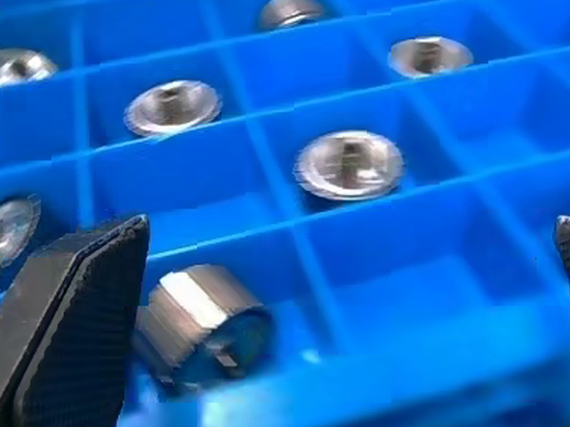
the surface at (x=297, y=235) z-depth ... 16.2 cm
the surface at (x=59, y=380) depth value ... 6.6 cm
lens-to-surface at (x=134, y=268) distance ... 9.3 cm
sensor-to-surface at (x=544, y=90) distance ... 21.3 cm
